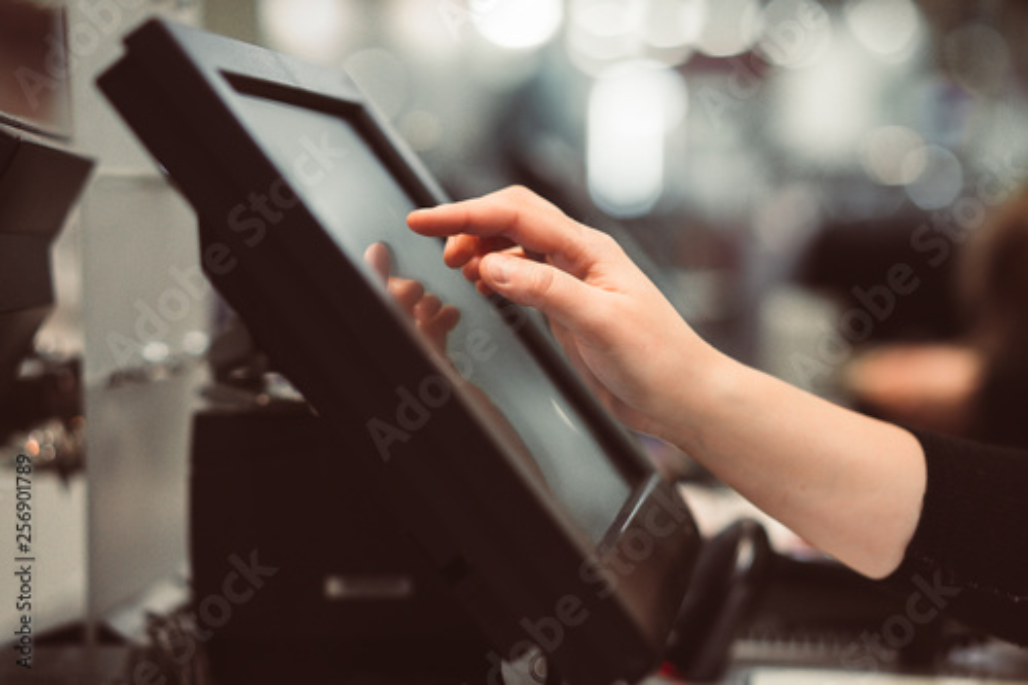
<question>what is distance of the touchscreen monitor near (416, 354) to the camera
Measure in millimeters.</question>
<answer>Somewhere near 612 mm.</answer>
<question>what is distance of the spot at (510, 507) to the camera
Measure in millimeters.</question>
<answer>Somewhere near 614 mm.</answer>
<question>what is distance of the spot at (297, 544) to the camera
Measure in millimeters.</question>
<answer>Somewhere near 895 mm.</answer>
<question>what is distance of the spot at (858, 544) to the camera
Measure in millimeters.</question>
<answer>Somewhere near 848 mm.</answer>
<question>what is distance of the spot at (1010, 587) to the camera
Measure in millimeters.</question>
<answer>Somewhere near 870 mm.</answer>
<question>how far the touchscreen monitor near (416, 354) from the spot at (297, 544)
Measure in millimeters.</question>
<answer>Around 321 mm.</answer>
